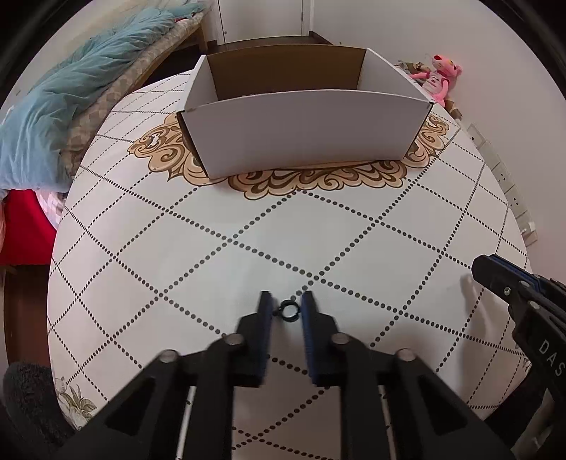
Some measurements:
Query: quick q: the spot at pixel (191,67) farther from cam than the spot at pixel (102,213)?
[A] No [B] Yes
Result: B
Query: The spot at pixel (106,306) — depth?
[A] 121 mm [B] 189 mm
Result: A
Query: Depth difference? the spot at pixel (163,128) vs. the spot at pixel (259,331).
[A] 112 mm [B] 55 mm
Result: A
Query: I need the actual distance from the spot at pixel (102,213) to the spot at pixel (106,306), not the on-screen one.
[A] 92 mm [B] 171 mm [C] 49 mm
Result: A
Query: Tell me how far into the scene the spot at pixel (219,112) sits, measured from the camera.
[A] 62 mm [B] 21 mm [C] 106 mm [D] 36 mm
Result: C
